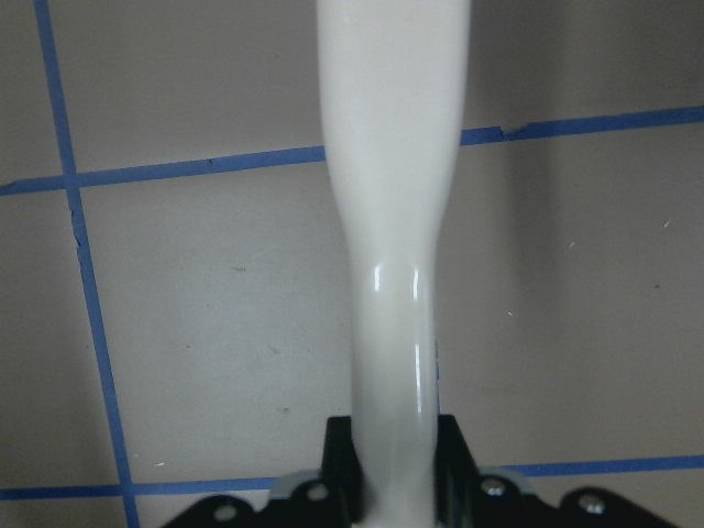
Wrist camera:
What's the depth of point (205,431) in this frame? Give it in centimeters. Roughly is fine. Just the number.
Answer: 38
Given 30 cm, is point (13,223) nearer the camera than that? Return a boolean.
Answer: False
Estimate how far point (13,223) lies from point (223,426) in the physical scene. Give it in centimeters. Roughly is fine. Just the number.
Answer: 21
